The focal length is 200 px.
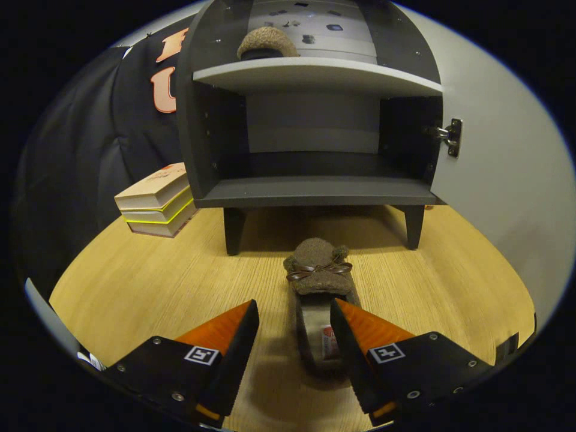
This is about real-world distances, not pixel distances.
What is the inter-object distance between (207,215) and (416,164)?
44.3 cm

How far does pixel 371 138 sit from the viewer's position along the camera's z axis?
16.56 inches

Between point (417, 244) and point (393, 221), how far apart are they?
94mm

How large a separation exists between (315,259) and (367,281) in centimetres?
10.9

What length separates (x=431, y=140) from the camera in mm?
216

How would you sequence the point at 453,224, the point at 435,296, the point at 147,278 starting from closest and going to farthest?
the point at 435,296 → the point at 147,278 → the point at 453,224

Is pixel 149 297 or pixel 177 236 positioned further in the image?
pixel 177 236

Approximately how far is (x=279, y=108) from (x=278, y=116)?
2.2 cm

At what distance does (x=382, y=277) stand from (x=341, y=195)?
0.148m

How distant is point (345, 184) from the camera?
253 mm

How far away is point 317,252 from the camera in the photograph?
0.204 metres

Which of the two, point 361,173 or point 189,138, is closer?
point 189,138

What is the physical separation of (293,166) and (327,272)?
0.735 ft

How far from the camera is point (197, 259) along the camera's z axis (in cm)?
29.9

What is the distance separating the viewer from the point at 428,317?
170mm

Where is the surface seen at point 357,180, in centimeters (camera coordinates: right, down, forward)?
(10.0, -6.0, 26.6)

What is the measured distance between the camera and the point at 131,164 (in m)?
0.709

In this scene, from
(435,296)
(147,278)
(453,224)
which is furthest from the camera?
(453,224)

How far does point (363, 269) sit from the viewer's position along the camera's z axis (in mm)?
264

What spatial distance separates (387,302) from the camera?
0.206 meters

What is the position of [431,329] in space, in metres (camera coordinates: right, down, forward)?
(0.178, 0.159, 0.153)

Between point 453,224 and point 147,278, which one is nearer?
point 147,278

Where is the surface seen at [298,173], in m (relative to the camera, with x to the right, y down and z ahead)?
(0.016, -0.075, 0.296)
